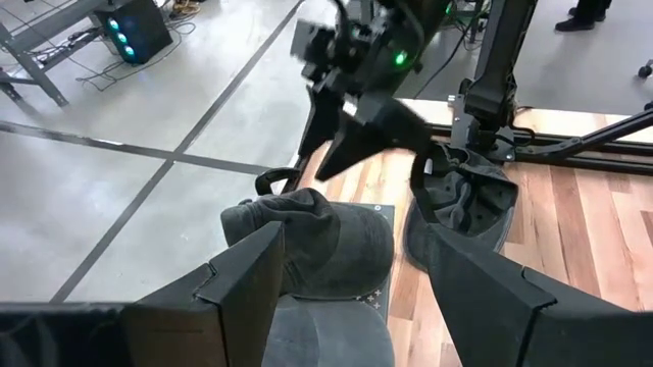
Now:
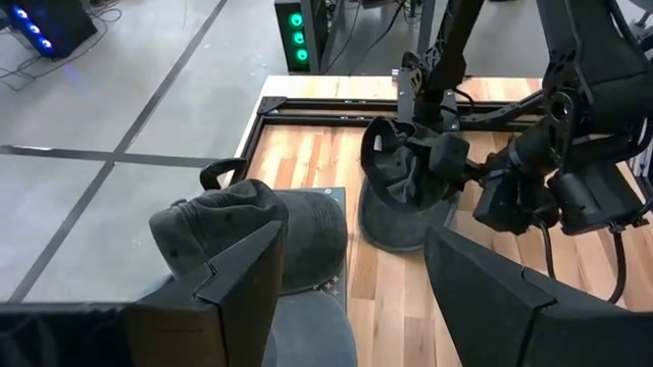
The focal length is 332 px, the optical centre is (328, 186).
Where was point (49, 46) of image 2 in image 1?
[132, 53]
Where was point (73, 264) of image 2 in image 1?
[128, 251]
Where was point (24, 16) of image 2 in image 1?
[116, 27]
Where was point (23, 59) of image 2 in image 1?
[109, 63]
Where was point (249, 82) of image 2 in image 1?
[303, 97]
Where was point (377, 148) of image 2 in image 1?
[427, 171]
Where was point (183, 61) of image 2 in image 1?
[244, 73]
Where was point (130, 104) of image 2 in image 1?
[193, 109]
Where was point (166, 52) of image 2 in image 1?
[230, 64]
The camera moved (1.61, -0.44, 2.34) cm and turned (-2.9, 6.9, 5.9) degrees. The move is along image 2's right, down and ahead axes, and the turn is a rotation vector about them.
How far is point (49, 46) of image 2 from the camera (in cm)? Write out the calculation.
Match in image 1: (132, 53)
Lens distortion: small
Corrected for the turn = (132, 53) rotated by (2.9, -6.9, -5.9) degrees = (53, 46)
Shift in x = 53 − 49 = 4 px, too small to triangulate
Depth by eye ≈ 265.7 cm
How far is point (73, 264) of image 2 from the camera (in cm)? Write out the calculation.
Match in image 1: (128, 251)
Lens distortion: small
Corrected for the turn = (128, 251) rotated by (2.9, -6.9, -5.9) degrees = (79, 262)
Shift in x = 79 − 73 = 6 px, too small to triangulate
Depth by eye ≈ 156.8 cm
